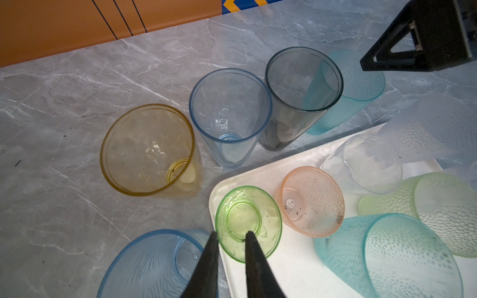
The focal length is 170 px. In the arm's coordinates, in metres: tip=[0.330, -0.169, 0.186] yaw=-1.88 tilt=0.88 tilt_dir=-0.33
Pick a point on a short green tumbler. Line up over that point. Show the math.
Short green tumbler: at (240, 219)
Going straight down, the gripper lands at: (229, 231)
Offset right in the picture ≈ 0.017 m
Offset up in the picture ≈ 0.015 m
Picture right, in the arm's axes = (cos(yaw), sin(yaw)) = (cos(-1.88), sin(-1.88)) = (-0.304, -0.953)
Picture up, in the arm's axes = (-sin(yaw), cos(yaw)) = (0.953, -0.304)
Move = offset right × picture right + offset up × picture up = 0.017 × (-0.304, -0.953) + 0.015 × (0.953, -0.304) = (0.009, -0.021) m
New position = tip + move = (0.330, -0.169) + (0.009, -0.021) = (0.339, -0.190) m
Distance to move = √(0.009² + (-0.021)²) = 0.023 m
Lined up before moving (within 0.02 m)? 0.023 ≥ 0.02, so no
